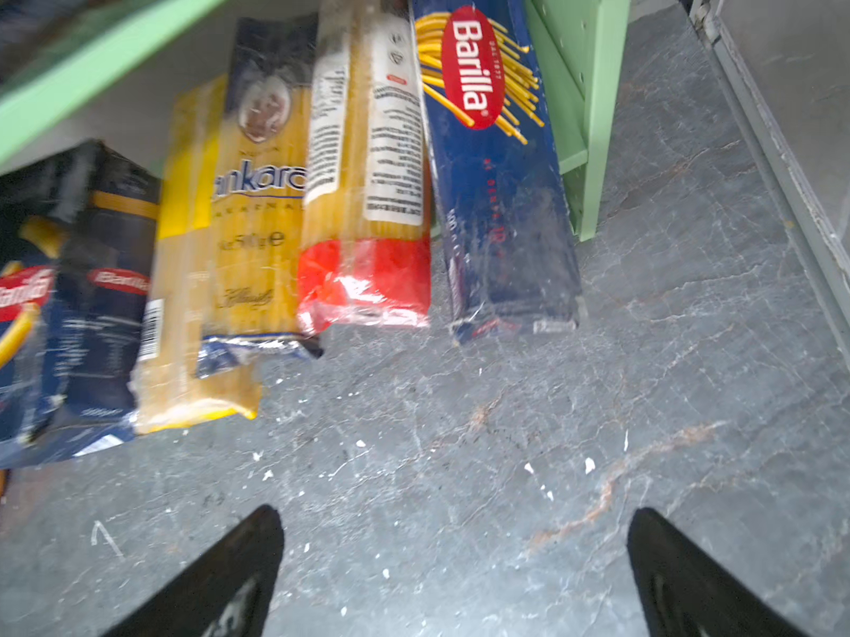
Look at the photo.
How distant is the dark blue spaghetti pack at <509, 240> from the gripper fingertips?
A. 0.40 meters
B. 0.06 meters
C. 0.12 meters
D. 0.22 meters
C.
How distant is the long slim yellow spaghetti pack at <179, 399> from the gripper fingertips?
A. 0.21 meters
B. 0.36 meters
A.
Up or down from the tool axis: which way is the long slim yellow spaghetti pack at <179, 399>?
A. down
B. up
A.
